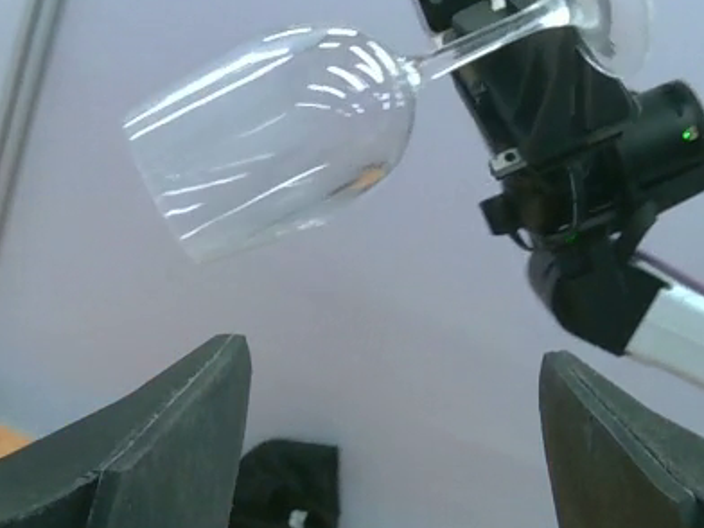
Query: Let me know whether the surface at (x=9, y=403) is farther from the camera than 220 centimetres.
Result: No.
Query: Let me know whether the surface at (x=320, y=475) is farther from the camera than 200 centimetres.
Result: No.
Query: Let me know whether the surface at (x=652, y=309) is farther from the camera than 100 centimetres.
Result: No.
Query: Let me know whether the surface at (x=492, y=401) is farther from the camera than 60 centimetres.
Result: Yes.
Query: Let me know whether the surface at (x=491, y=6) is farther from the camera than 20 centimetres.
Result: Yes.
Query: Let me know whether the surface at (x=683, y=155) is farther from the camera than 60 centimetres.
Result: No.
